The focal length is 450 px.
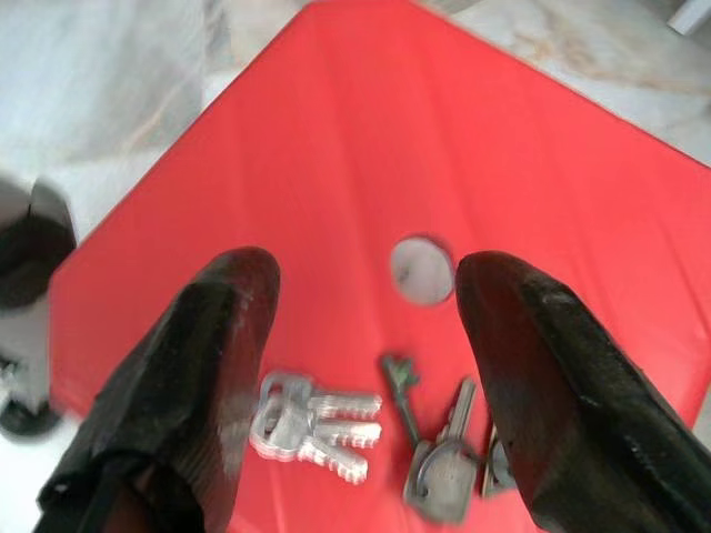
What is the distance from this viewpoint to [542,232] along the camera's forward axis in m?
0.202

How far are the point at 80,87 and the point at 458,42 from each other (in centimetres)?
72.1

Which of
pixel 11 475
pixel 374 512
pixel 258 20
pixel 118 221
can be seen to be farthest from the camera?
pixel 258 20

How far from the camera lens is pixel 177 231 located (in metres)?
0.191

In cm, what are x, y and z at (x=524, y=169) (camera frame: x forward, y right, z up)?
(21.0, 8.1, 4.3)

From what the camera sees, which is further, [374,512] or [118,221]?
[118,221]

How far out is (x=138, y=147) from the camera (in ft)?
2.256

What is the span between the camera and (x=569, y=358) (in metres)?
0.060

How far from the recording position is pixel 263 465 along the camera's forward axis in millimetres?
160

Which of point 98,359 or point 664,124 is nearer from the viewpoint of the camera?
point 98,359

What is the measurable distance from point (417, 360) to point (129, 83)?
29.52 inches

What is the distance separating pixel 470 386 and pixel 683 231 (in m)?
0.136

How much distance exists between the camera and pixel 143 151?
0.686 metres

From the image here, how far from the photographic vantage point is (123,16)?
2.495 feet

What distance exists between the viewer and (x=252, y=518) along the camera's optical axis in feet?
0.507

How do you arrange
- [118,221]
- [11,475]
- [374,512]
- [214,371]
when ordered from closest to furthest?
[214,371] → [374,512] → [118,221] → [11,475]

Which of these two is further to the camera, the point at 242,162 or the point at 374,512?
the point at 242,162

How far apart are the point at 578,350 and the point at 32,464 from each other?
700mm

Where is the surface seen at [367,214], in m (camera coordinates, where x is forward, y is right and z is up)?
(0.196, 0.006, 0.020)

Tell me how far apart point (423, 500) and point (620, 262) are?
0.454ft

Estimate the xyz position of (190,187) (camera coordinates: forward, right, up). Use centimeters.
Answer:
(19.8, -7.4, 3.3)

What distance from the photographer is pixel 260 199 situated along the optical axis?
0.197 meters

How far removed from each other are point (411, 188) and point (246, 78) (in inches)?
3.87
